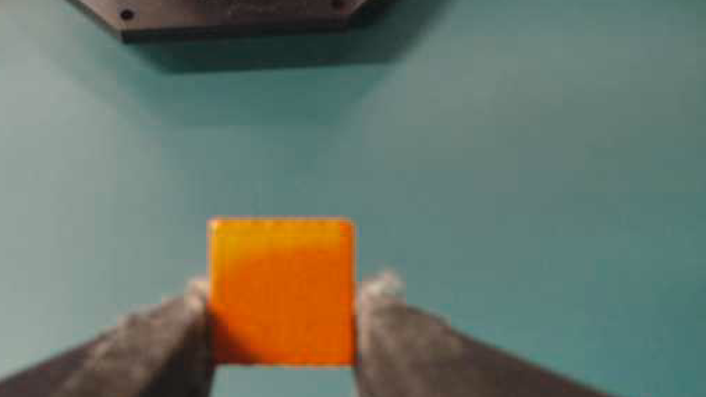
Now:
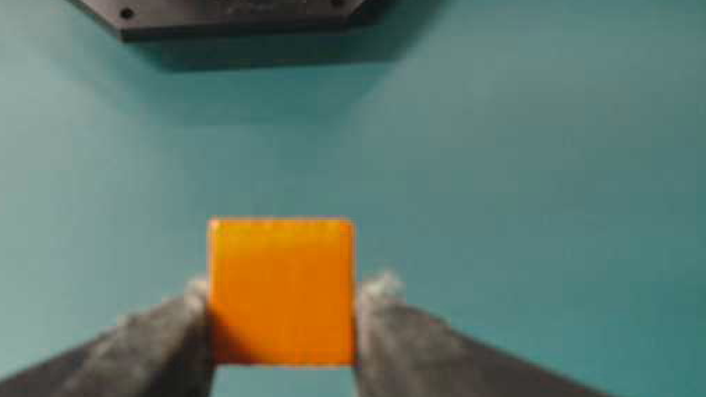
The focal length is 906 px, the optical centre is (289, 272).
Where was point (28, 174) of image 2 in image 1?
[28, 175]
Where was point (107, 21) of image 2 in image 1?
[107, 22]
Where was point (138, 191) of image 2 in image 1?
[138, 192]
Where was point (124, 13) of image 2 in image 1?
[124, 14]
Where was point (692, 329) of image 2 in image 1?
[693, 330]
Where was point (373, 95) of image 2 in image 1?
[373, 96]
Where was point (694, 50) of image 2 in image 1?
[694, 52]
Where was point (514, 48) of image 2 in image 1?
[514, 49]
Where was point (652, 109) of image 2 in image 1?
[652, 110]
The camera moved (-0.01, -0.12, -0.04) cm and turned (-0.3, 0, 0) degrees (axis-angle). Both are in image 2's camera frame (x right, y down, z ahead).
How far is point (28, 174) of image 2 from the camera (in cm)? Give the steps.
Same point in image 1: (28, 175)
Lens distortion: small
With the camera's turn undone = (28, 175) rotated by (0.3, 0, 0) degrees = (28, 170)
Parallax in y = 170 − 174 = -4 px, too small to triangulate
Estimated depth ≈ 31.0 cm
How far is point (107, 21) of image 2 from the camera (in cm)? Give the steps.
Same point in image 1: (107, 22)
Lens distortion: small
With the camera's turn undone = (107, 22) rotated by (0.3, 0, 0) degrees = (107, 17)
Parallax in y = 17 − 21 = -4 px, too small to triangulate
Estimated depth ≈ 30.1 cm
